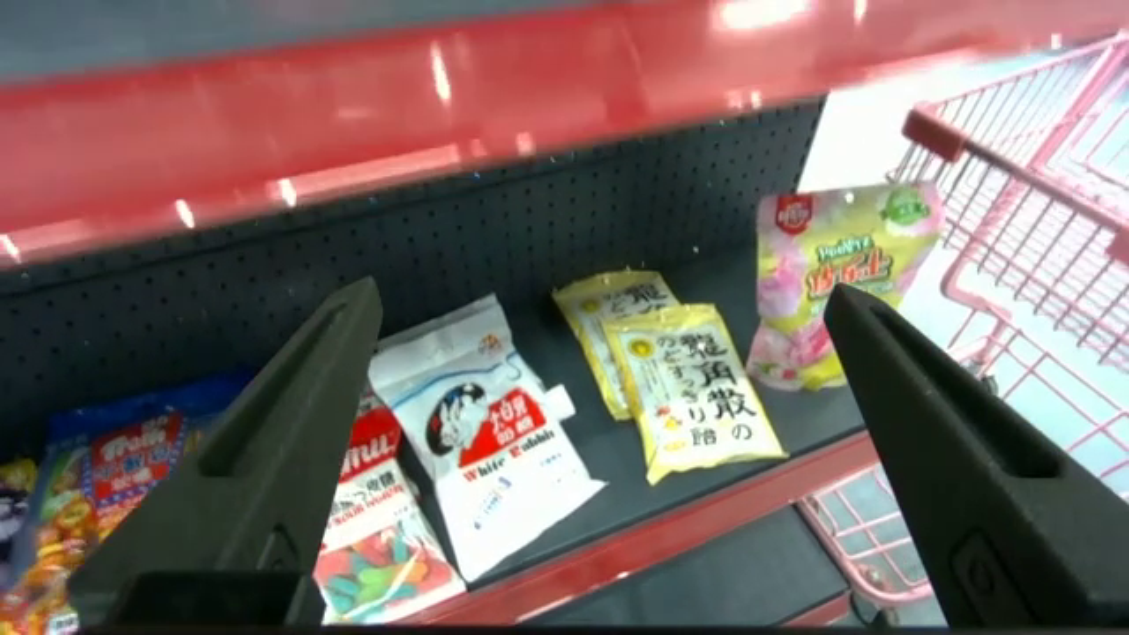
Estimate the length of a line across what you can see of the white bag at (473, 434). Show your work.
Real size ~ 12.4 cm
Endpoints: (424, 463), (544, 393)
Size in the image = sqrt((544 - 424)**2 + (463 - 393)**2) = 139 px
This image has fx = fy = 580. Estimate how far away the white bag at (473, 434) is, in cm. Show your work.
Distance from the camera = focal length * real size / size in the image = 580 * 12.4 / 139 = 51.7 cm
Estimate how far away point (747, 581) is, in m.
0.85
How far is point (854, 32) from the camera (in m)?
0.21
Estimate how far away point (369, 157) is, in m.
0.17
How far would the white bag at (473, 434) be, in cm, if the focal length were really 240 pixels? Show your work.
Distance from the camera = focal length * real size / size in the image = 240 * 12.4 / 139 = 21.4 cm
